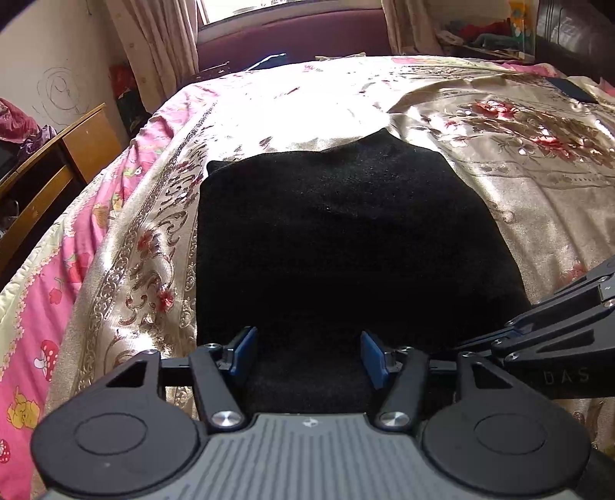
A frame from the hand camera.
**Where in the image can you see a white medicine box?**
no white medicine box visible

**Point 300,295 or point 94,99: which one is nearer the camera?**
point 300,295

**Pick the nearer of point 150,272 and point 128,343.**
point 128,343

